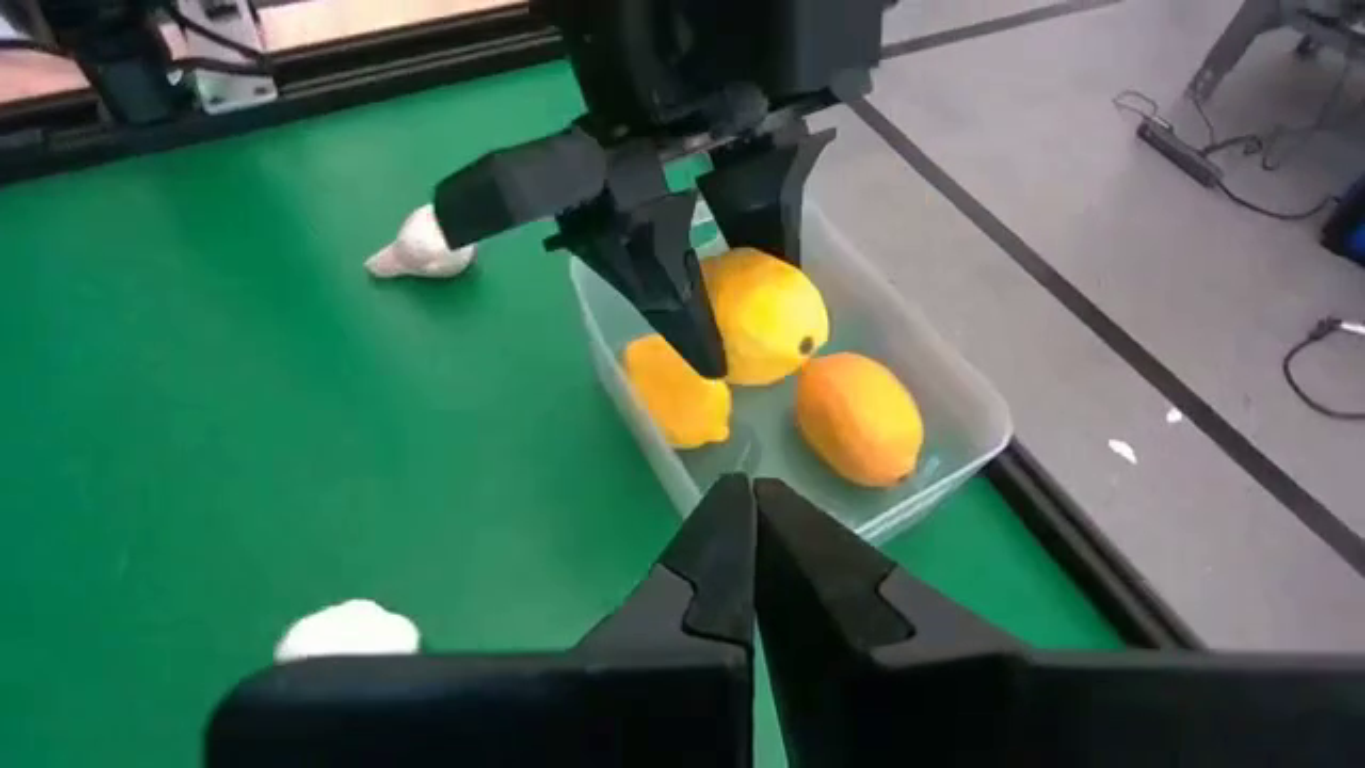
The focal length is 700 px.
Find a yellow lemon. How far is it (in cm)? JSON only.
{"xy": [764, 297], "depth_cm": 26.7}
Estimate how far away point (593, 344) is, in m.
0.363
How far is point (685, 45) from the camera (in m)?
0.226
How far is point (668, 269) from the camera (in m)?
0.240
